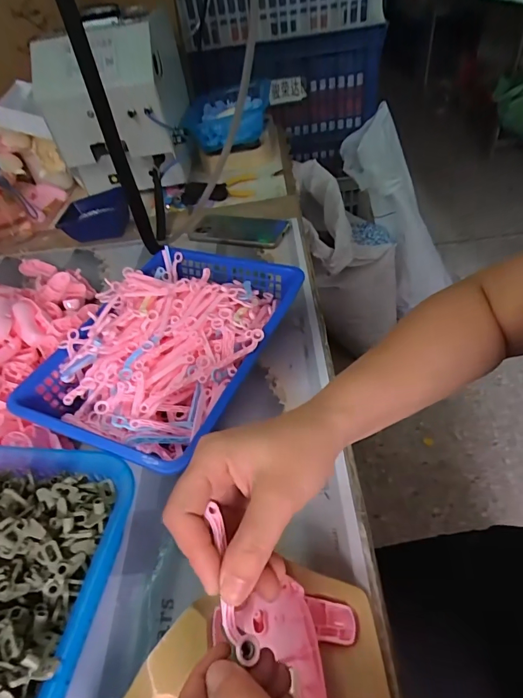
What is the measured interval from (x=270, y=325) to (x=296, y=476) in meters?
0.218

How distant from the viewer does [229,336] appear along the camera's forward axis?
0.414m

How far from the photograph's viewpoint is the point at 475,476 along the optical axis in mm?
1055

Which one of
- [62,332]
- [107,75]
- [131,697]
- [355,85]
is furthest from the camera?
[355,85]

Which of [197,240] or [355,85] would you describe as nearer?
[197,240]

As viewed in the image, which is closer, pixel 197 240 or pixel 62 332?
pixel 62 332

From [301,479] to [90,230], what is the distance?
0.660 m

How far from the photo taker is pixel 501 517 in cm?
98.0

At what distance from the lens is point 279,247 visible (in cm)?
63.8

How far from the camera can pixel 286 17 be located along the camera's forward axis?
100.1cm

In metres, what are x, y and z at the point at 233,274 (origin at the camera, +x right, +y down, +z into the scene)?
(-0.036, -0.096, 0.531)

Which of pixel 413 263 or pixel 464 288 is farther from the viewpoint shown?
pixel 413 263

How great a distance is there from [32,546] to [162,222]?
593 mm

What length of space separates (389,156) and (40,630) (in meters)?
1.310

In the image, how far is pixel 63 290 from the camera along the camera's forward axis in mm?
564

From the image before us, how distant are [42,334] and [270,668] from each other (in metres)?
0.425

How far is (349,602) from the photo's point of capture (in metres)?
0.272

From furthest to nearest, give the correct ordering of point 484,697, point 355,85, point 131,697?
point 355,85 → point 484,697 → point 131,697

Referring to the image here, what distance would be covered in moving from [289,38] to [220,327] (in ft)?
3.359

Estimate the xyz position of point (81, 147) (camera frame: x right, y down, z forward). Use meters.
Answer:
(-0.322, -0.360, 0.737)

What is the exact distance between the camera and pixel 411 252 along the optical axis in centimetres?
126.8

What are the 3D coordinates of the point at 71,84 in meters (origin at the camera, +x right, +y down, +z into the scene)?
(-0.292, -0.405, 0.632)

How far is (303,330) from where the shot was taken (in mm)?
505
